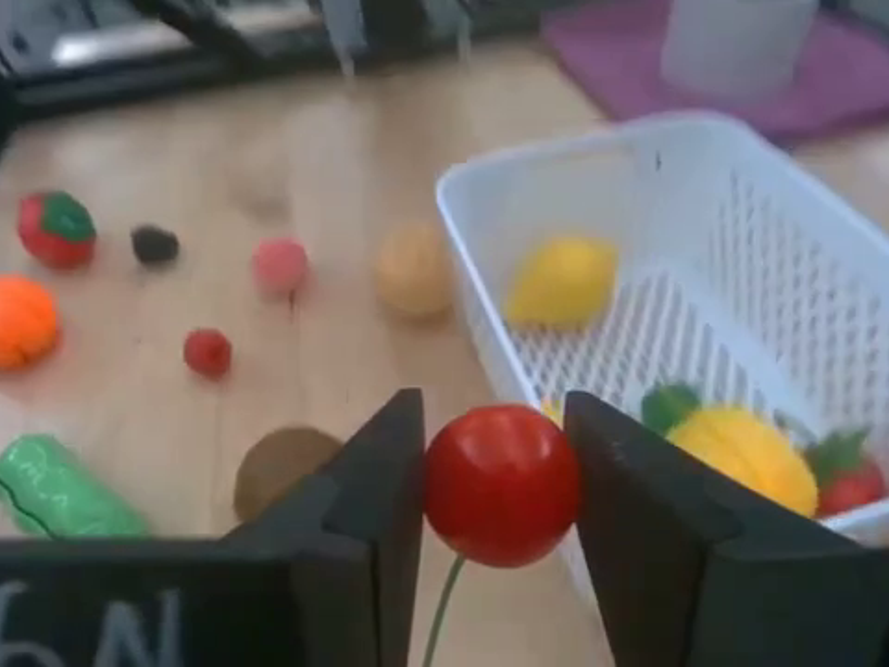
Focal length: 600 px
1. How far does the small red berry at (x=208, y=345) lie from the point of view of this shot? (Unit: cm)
30.8 cm.
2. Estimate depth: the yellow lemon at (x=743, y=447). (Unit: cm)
21.8 cm.
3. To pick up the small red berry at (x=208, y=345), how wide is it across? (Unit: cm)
2.3 cm.
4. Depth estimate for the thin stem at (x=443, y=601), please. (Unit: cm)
23.3 cm.
